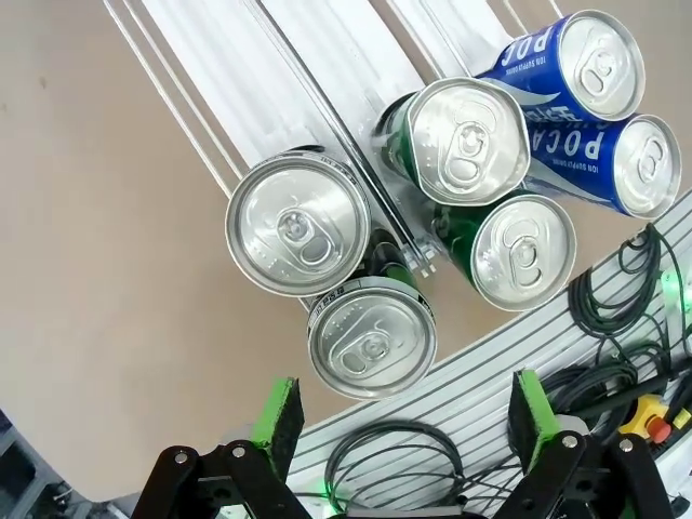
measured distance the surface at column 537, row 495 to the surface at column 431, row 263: 24 cm
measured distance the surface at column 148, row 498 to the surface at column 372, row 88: 26 cm
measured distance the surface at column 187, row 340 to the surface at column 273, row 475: 26 cm
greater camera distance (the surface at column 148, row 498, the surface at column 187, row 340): the surface at column 187, row 340
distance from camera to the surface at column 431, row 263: 30 cm
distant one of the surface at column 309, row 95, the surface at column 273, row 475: the surface at column 309, row 95
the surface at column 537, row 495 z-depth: 7 cm
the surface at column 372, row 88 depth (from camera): 25 cm
